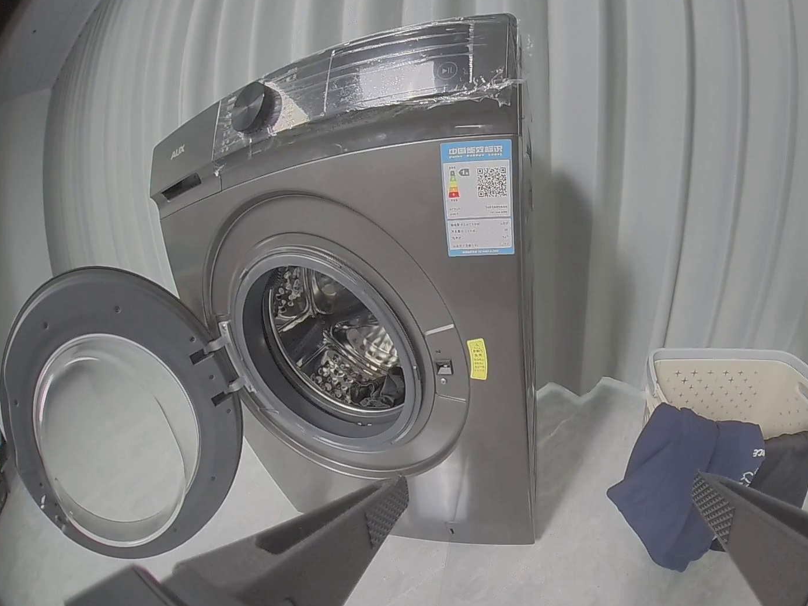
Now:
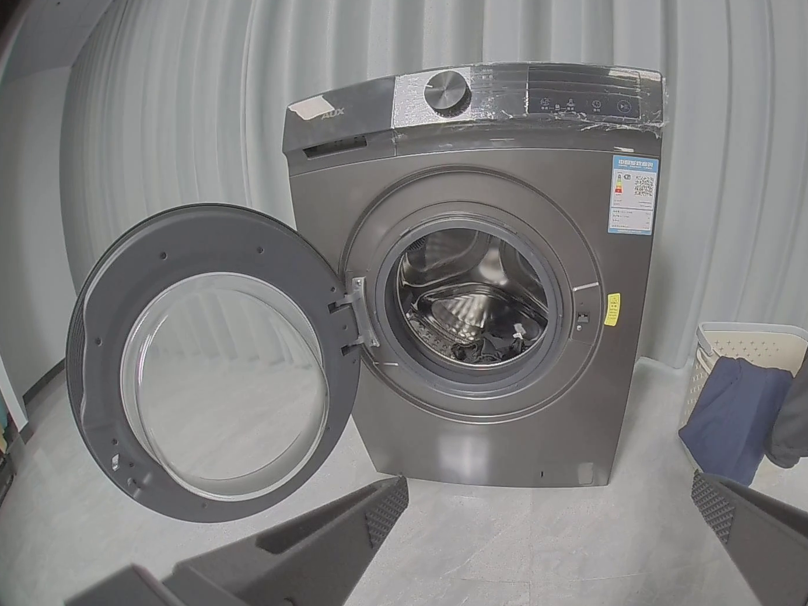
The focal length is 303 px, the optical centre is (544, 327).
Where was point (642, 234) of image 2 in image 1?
[500, 253]
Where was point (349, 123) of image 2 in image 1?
[187, 159]
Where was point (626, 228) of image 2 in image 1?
[473, 247]
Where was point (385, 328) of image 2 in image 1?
[254, 375]
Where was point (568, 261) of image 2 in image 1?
[411, 298]
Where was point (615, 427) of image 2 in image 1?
[522, 490]
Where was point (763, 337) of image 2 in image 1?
[735, 363]
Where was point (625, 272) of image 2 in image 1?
[483, 309]
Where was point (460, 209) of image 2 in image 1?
[285, 243]
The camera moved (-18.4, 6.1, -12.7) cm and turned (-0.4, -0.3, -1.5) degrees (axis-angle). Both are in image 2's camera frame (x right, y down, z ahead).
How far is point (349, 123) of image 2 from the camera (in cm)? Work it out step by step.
Same point in image 1: (187, 159)
Lens distortion: too large to triangulate
Estimated depth ≈ 33.9 cm
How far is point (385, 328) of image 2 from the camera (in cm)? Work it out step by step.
Same point in image 1: (254, 375)
Lens distortion: too large to triangulate
Estimated depth ≈ 50.2 cm
